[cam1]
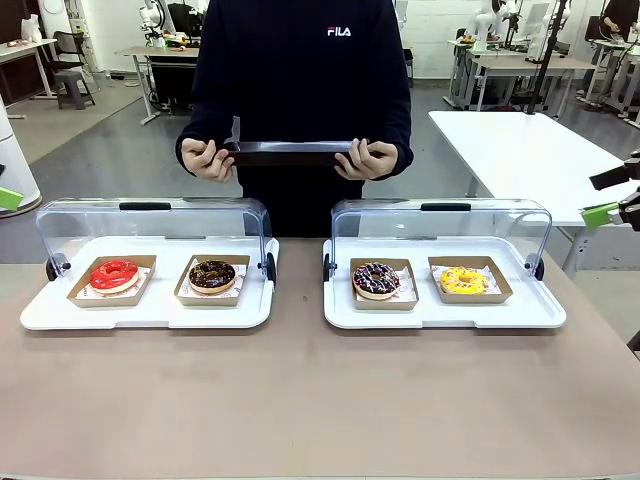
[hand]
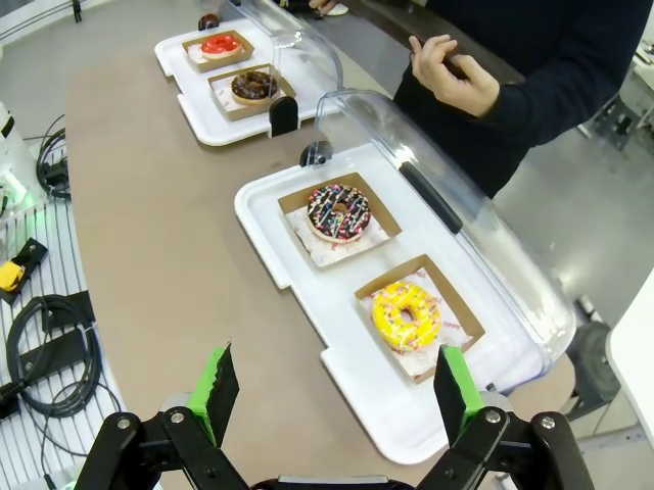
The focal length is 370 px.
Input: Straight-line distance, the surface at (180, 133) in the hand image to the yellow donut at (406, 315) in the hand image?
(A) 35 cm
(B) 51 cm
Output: (B) 51 cm
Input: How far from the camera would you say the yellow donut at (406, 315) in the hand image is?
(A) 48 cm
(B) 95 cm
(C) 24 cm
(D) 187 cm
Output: (A) 48 cm
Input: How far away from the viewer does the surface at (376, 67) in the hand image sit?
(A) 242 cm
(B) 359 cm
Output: (A) 242 cm
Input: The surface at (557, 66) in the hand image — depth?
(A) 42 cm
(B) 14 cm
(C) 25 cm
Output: (A) 42 cm
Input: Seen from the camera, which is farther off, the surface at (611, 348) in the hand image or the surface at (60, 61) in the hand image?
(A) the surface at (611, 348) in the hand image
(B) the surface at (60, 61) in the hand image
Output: (B) the surface at (60, 61) in the hand image
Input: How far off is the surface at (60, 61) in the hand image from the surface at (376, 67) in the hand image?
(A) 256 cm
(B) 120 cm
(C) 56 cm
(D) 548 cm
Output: (A) 256 cm
